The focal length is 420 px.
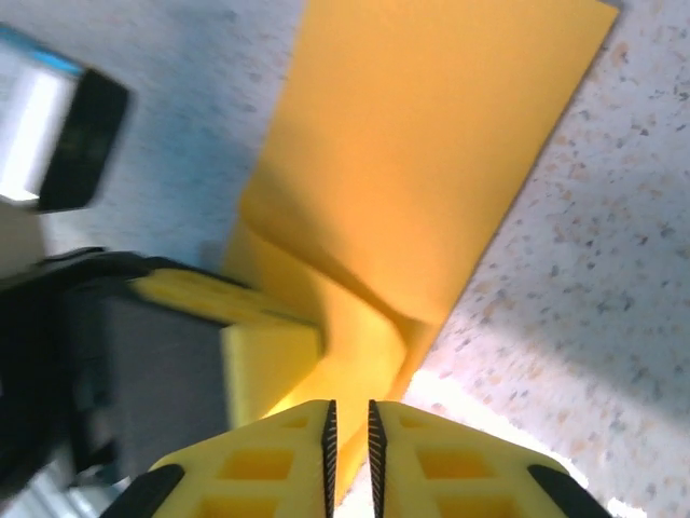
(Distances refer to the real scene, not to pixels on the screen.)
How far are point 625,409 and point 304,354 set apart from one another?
9.4 cm

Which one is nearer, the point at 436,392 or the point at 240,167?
the point at 436,392

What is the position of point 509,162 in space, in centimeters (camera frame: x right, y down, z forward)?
(4.6, -2.9, 12.0)

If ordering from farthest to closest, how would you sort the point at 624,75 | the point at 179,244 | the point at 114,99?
the point at 179,244, the point at 114,99, the point at 624,75

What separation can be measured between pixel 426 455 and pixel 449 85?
104 mm

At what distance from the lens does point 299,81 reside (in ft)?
0.51

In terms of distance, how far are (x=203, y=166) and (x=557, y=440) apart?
16.7cm

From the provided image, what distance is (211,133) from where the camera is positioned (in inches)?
7.07

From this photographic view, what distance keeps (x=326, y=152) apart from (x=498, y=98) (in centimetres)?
6.0

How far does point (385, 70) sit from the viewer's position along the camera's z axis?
13.6cm

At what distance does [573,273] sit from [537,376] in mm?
31

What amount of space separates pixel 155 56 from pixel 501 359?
7.70 inches

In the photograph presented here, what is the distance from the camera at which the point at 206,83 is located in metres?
0.18

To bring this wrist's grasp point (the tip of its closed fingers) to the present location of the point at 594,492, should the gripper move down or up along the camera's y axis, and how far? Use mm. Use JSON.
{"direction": "down", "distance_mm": 30}

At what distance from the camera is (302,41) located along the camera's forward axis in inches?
5.97

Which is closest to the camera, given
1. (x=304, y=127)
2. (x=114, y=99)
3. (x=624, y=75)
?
(x=624, y=75)

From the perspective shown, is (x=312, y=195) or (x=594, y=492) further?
(x=312, y=195)

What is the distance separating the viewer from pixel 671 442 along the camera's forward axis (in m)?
0.11

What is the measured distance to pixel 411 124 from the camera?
13.4cm

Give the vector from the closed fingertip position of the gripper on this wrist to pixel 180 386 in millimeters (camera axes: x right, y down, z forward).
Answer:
(-49, 1, 28)

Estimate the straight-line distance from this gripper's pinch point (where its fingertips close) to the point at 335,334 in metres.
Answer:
0.06

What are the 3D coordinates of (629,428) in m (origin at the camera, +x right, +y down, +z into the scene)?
(0.075, 0.044, 0.111)

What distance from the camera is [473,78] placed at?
0.12 m

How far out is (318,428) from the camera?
2.91 inches

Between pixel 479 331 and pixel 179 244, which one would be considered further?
pixel 179 244

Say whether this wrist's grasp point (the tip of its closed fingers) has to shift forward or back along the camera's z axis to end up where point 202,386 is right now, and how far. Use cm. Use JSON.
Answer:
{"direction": "forward", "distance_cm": 2.8}

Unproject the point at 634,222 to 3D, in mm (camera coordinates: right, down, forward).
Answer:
(73, -10, 106)
